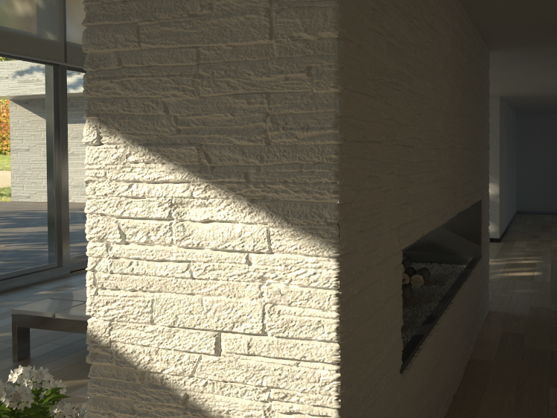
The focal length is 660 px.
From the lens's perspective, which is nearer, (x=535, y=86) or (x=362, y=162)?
(x=362, y=162)

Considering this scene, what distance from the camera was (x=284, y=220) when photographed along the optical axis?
1.53 m

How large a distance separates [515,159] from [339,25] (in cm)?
1184

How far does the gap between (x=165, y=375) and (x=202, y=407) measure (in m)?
0.12

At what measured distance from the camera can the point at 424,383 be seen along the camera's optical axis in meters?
2.47

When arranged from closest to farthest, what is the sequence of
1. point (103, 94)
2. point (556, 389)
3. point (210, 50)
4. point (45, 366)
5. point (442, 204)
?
point (210, 50), point (103, 94), point (442, 204), point (556, 389), point (45, 366)

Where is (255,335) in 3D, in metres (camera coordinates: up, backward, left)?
(-0.30, -1.59, 0.05)

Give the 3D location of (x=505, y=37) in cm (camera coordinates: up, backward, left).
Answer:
(113, -424, -150)

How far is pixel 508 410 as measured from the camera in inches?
120

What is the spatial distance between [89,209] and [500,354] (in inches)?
116

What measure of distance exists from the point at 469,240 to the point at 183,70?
3.34 metres

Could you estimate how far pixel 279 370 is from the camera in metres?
1.56

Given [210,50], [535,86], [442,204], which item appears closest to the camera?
[210,50]

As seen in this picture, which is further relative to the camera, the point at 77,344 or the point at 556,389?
the point at 77,344

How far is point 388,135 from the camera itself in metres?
1.88

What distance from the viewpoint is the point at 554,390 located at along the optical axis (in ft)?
10.8

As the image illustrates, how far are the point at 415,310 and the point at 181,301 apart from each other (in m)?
1.87

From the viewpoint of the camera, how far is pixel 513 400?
3.17 metres

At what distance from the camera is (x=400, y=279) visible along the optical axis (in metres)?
2.06

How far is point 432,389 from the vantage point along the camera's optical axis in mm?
2673

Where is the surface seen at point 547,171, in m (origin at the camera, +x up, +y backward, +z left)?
(0.72, -12.58, -5.24)

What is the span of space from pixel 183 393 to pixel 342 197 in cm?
63

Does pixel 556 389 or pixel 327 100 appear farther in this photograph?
pixel 556 389
